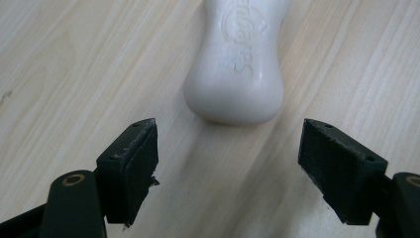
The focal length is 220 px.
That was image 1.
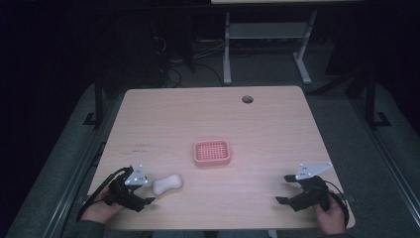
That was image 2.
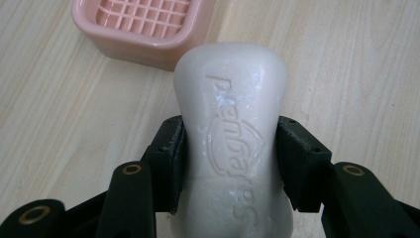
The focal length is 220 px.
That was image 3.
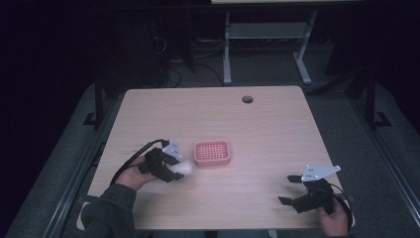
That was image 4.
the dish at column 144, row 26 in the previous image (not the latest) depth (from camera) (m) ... 0.15
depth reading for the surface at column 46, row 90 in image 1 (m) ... 0.15
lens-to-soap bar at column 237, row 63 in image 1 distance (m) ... 0.10
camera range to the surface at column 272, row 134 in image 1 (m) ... 0.12
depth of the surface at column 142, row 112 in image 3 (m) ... 0.16
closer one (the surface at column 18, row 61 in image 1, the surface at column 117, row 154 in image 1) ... surface at column 117, row 154 in image 1
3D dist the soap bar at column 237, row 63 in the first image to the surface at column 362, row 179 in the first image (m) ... 0.07
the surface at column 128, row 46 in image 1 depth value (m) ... 0.15
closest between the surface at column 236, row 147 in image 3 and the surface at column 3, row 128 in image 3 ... surface at column 236, row 147 in image 3
